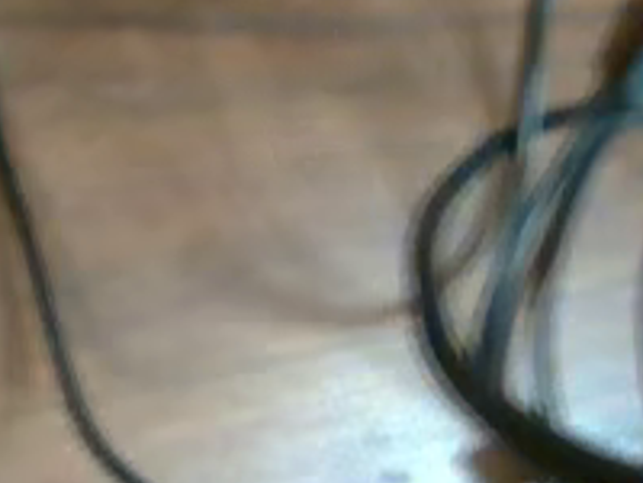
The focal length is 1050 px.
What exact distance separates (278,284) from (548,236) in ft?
0.248

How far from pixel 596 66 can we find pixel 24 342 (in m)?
0.158

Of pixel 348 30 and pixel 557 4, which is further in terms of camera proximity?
pixel 557 4

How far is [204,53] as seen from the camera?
21.4 cm

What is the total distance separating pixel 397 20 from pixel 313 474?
10.2cm

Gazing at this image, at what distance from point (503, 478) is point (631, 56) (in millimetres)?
111

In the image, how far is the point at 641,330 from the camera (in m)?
0.283

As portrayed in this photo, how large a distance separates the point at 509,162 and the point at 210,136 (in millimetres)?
79

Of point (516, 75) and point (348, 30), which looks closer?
point (348, 30)

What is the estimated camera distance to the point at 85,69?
201 millimetres

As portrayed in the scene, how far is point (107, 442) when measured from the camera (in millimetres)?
209

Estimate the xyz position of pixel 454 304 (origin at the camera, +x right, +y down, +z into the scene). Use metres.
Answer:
(0.030, 0.014, 0.251)

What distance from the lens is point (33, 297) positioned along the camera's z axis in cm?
19.9

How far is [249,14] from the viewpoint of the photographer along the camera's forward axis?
218mm

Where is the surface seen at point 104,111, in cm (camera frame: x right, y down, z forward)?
(-4.3, -2.6, 20.4)

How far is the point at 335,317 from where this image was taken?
0.235m

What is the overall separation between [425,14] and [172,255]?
0.083 meters

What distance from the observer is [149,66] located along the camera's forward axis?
0.208 meters

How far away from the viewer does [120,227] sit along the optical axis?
207mm

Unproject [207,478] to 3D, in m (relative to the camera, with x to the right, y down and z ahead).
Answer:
(-0.024, 0.049, 0.221)
